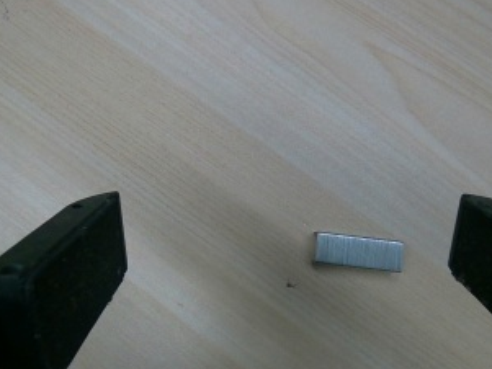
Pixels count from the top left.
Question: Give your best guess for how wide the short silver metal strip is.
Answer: about 1.2 cm

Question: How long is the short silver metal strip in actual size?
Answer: about 3.6 cm

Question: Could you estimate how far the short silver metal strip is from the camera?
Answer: about 14.3 cm

